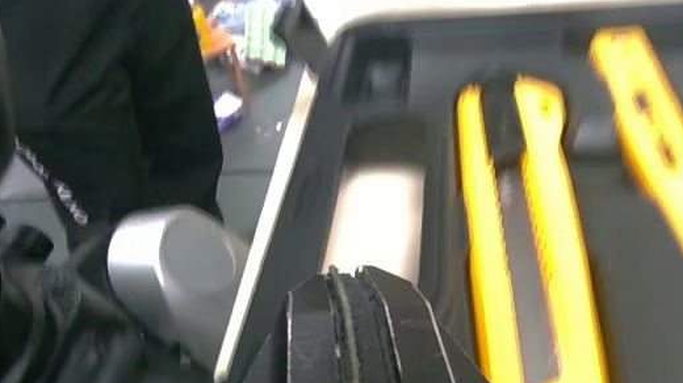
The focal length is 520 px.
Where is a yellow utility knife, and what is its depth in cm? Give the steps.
Location: (528, 260)
Endpoints: (474, 298), (590, 280)
Apparent size = √((590 - 474)² + (298 - 280)²) = 117 px
Physical size ≈ 2.8 cm
Distance = focal length · physical size / apparent size = 520 · 2.8 / 117 = 12.4 cm
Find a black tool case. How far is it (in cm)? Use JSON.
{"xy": [393, 76], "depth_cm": 20.0}
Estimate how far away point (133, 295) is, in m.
0.318
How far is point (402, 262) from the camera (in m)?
0.153
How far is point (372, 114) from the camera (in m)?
0.180
